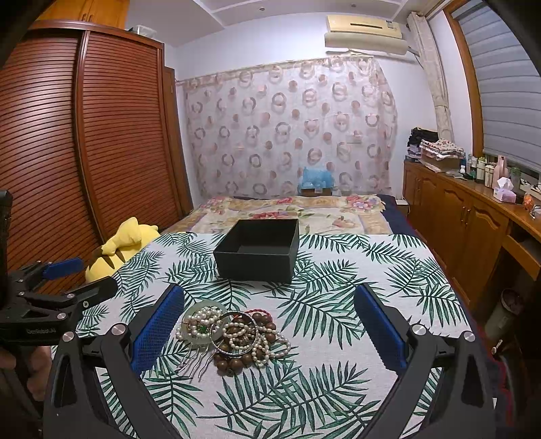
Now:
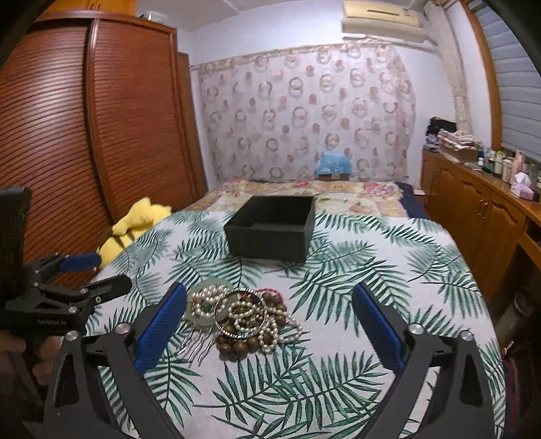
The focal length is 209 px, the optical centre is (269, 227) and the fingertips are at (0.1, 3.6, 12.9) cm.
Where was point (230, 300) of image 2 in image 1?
[224, 321]
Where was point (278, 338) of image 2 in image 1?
[269, 354]
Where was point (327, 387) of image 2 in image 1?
[316, 394]
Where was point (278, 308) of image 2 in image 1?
[268, 327]
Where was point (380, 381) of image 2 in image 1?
[364, 386]
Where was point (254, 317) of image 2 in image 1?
[246, 336]
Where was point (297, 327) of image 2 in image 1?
[286, 343]
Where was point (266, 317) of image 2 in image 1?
[258, 335]
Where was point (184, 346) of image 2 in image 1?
[183, 364]
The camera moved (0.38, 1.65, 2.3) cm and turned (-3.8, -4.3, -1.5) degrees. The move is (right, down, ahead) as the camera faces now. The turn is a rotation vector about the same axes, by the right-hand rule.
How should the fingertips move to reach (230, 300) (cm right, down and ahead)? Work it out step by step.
Same point in image 1: (224, 321)
Lens distortion: small
Without the rotation = (224, 321) rotated by (3.8, 4.3, 1.5) degrees = (239, 303)
Shift in x = 239 - 230 = 9 px, too small to triangulate
Depth by eye ~ 23.1 cm
Right of the camera ~ -4.5 cm
Down from the camera ~ 8.5 cm
Offset = (right, down, depth) - fingertips = (-4.5, 8.5, 23.1) - (0.1, 3.6, 12.9) = (-4.6, 4.9, 10.2) cm
Would closing now pinch that exact spot? no
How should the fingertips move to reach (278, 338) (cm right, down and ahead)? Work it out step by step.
Same point in image 1: (269, 354)
Lens distortion: too large to triangulate
Depth by eye ~ 19.4 cm
Right of the camera ~ 0.9 cm
Down from the camera ~ 11.5 cm
Offset = (right, down, depth) - fingertips = (0.9, 11.5, 19.4) - (0.1, 3.6, 12.9) = (0.8, 7.9, 6.5) cm
Would closing now pinch that exact spot? no
